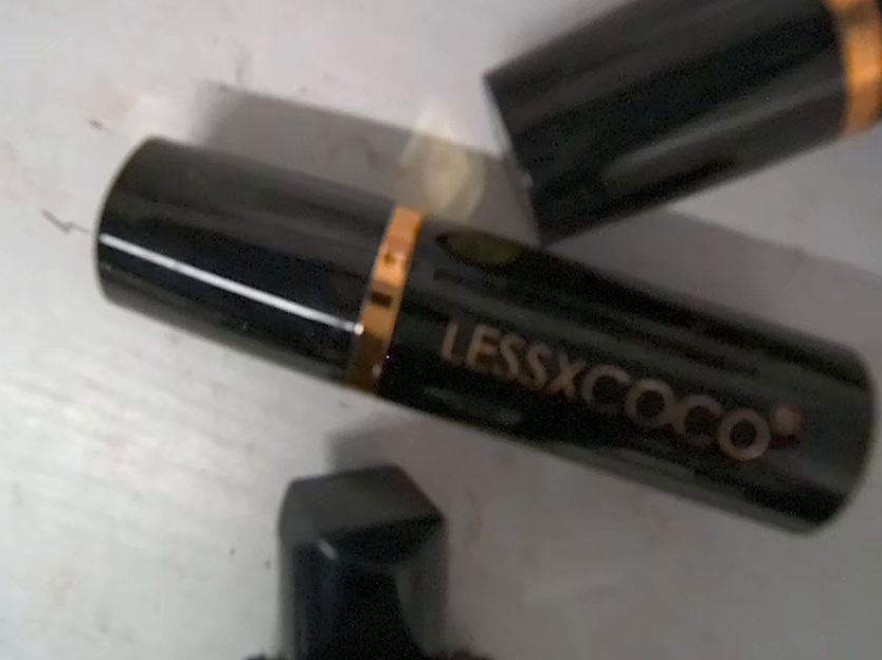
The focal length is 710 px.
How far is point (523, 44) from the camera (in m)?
0.082
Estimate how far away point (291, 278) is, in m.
0.072
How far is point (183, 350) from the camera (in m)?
0.094
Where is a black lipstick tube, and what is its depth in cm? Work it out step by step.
Location: (448, 319)
Opposite edges: (102, 209), (866, 455)
Apparent size = √((866 - 102)² + (455 - 209)²) = 803 px
Real size ≈ 7.7 cm
Distance = focal length · real size / apparent size = 710 · 7.7 / 803 = 6.8 cm
